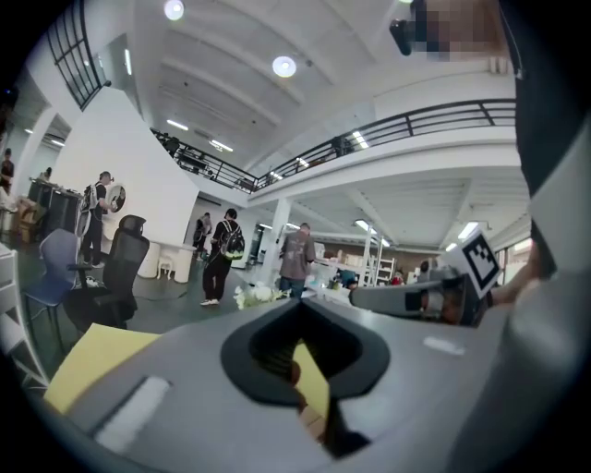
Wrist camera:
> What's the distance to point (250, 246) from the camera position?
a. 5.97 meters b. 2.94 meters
a. 5.97 meters
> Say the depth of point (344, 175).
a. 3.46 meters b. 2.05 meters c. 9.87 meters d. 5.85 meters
b. 2.05 meters
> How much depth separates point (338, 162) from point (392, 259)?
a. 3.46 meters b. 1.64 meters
a. 3.46 meters
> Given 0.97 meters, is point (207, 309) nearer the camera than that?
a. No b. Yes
a. No
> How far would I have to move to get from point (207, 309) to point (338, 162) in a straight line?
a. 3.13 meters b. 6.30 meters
a. 3.13 meters
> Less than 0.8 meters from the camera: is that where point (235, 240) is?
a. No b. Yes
a. No
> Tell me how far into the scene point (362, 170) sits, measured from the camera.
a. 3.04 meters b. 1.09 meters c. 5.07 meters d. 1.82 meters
d. 1.82 meters
